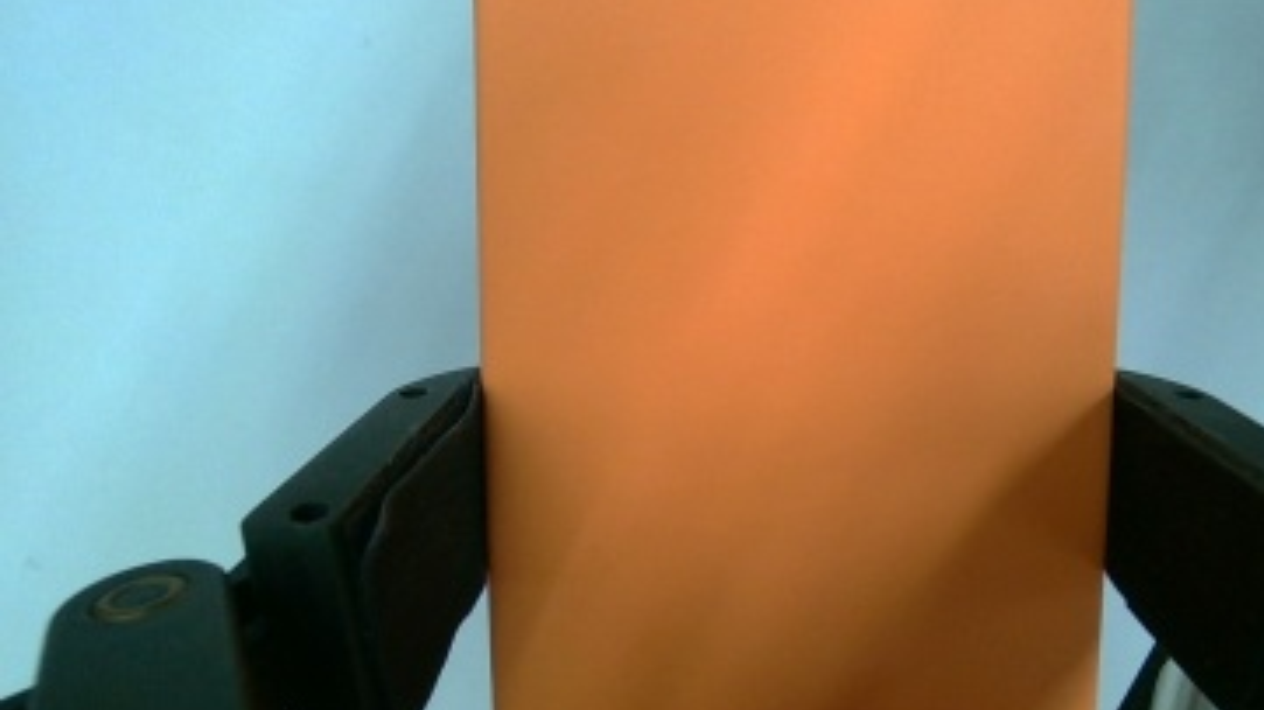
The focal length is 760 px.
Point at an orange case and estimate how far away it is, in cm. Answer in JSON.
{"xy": [800, 176], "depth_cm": 8.0}
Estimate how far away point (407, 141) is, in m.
0.19
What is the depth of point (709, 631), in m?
0.09
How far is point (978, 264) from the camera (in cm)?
8.2
